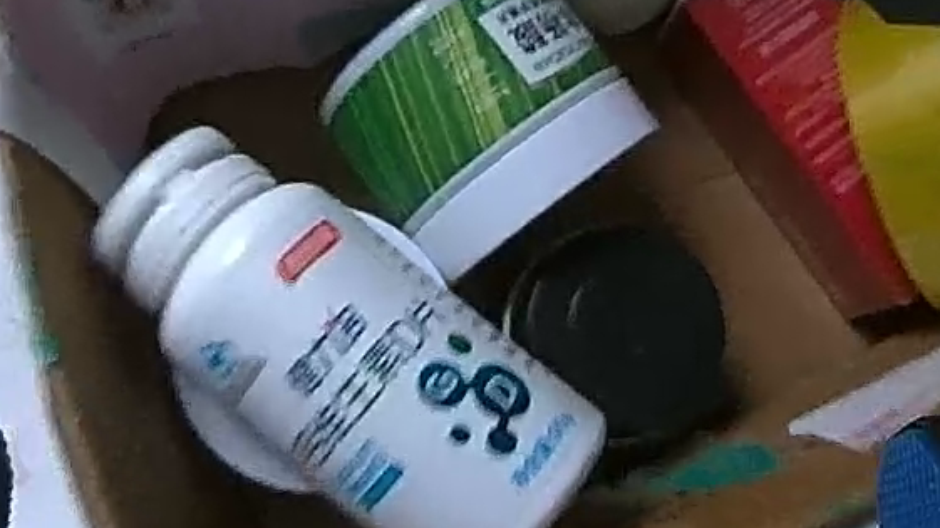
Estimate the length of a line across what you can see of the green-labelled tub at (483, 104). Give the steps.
Real size: about 5.4 cm
Opposite edges: (403, 13), (551, 208)
Apparent size = sqrt((551 - 403)^2 + (208 - 13)^2) = 245 px
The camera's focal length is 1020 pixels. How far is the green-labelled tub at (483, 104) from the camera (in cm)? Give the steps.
Distance = focal length * real size / apparent size = 1020 * 5.4 / 245 = 22.5 cm
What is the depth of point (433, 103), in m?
0.221
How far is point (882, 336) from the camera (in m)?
0.259
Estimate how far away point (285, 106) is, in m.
0.276
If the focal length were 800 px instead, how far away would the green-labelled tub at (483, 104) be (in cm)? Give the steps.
Distance = focal length * real size / apparent size = 800 * 5.4 / 245 = 17.6 cm
